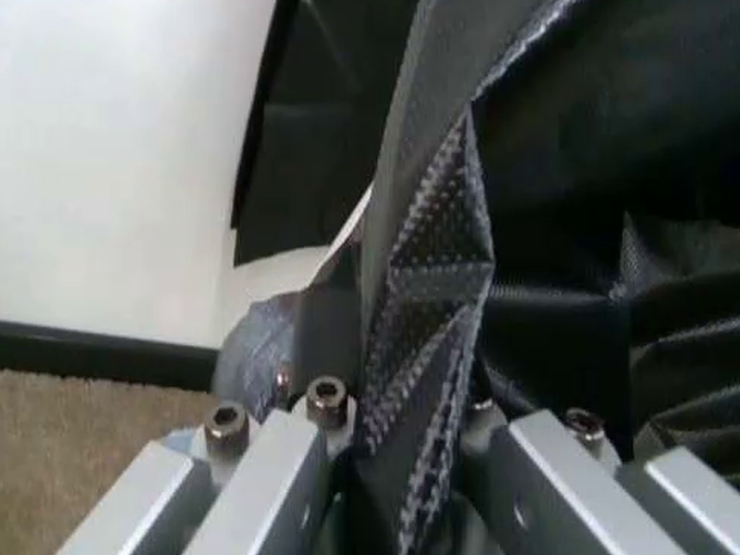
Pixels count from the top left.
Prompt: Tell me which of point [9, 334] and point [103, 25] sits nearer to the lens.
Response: point [103, 25]

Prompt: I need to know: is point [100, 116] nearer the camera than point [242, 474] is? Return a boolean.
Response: false

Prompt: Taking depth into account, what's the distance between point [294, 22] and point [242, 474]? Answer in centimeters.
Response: 28.0

